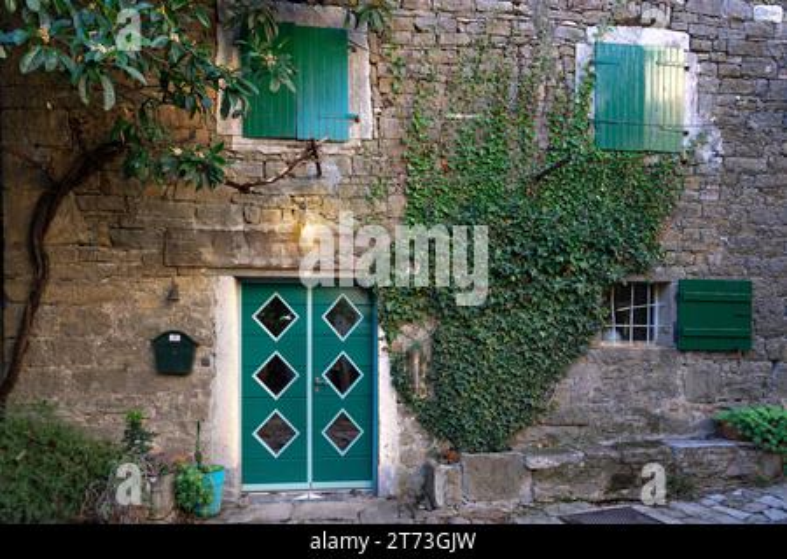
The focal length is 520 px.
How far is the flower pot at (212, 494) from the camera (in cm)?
406.6
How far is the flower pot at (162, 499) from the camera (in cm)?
384.4
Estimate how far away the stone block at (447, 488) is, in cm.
419.9
